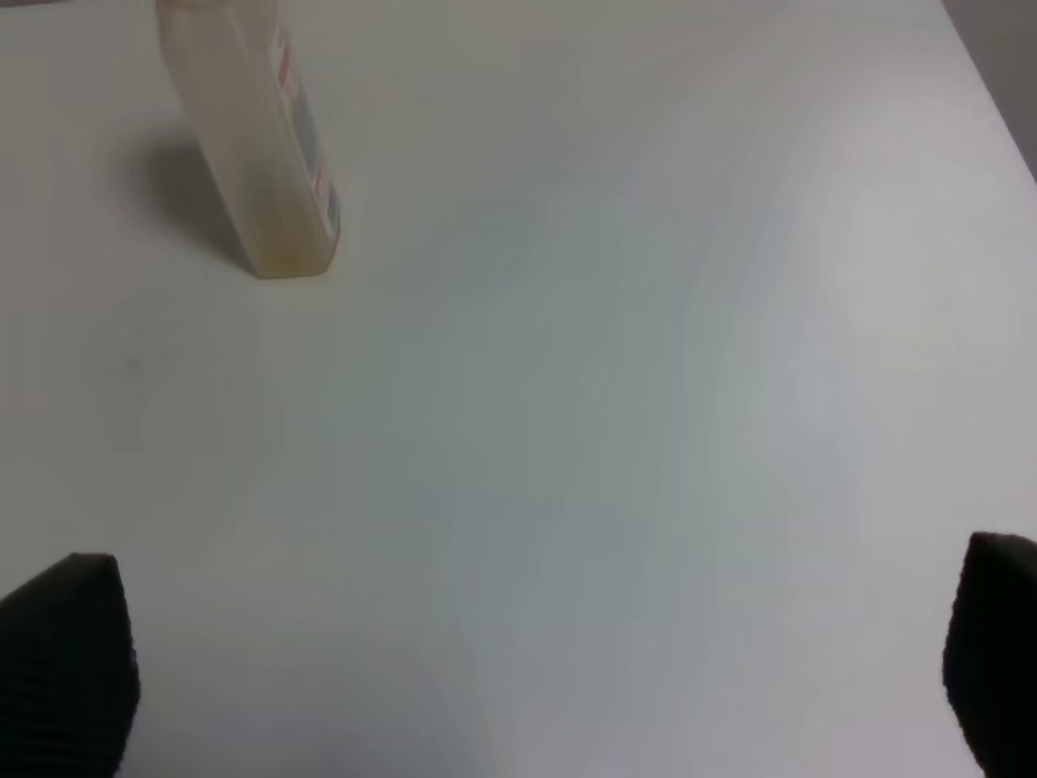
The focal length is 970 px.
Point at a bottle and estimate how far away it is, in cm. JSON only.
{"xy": [253, 138], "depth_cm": 43.7}
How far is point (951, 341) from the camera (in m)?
0.47
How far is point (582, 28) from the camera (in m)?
0.65
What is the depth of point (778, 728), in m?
0.36
